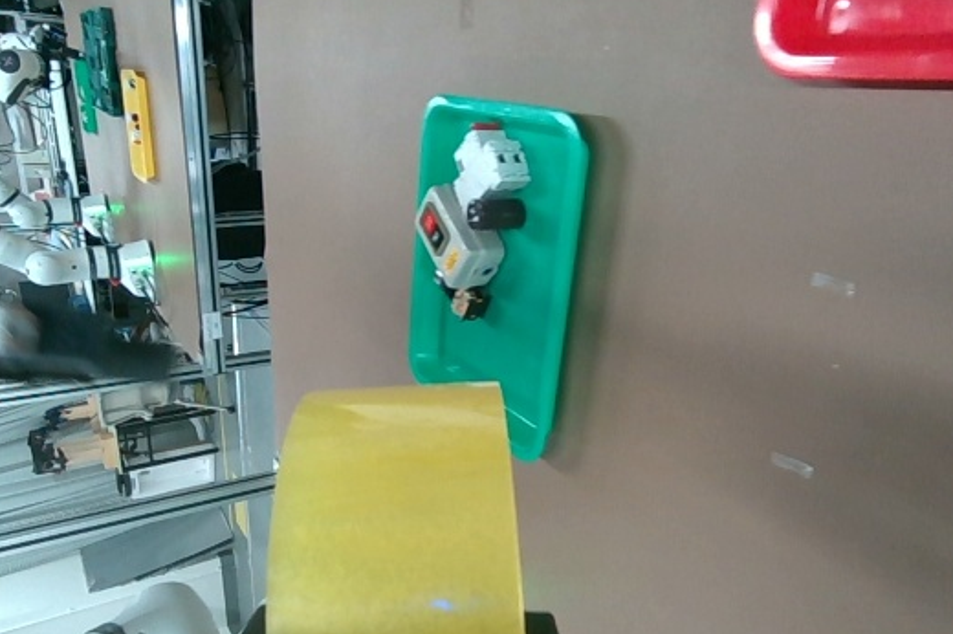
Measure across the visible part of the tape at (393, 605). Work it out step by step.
Real size ≈ 5.1 cm
Opposite edges: (268, 616), (520, 601)
Size in the image = √((520 - 268)² + (616 - 601)²) = 252 px
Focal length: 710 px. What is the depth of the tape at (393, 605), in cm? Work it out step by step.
Distance from the camera = focal length · real size / size in the image = 710 · 5.1 / 252 = 14.4 cm
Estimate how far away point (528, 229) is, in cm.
68.0
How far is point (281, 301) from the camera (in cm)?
139.3
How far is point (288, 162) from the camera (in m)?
1.237
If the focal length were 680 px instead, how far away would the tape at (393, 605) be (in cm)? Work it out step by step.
Distance from the camera = focal length · real size / size in the image = 680 · 5.1 / 252 = 13.8 cm
